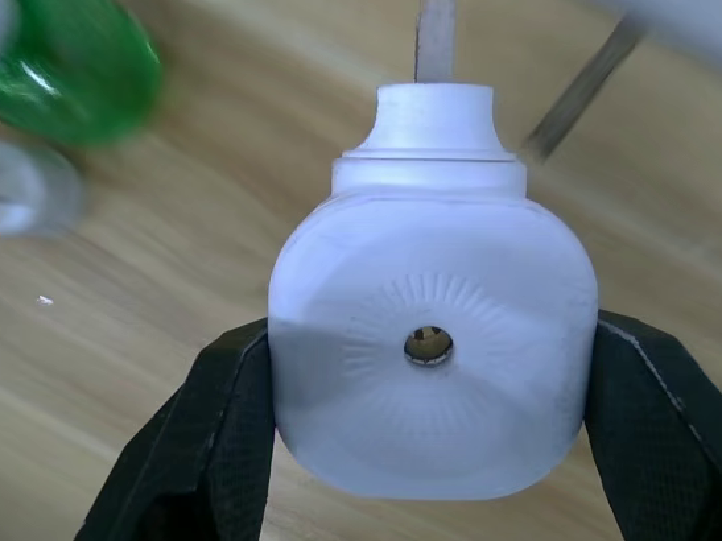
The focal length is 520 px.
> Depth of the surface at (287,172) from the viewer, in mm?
It's about 149 mm away.
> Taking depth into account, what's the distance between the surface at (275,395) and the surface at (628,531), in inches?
About 2.4 in apart.
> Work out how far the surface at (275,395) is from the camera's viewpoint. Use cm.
Around 9.2 cm.
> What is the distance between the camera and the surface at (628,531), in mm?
Around 73 mm.
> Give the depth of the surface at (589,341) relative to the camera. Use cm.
Somewhere near 8.6 cm.
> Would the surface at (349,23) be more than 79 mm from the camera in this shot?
Yes
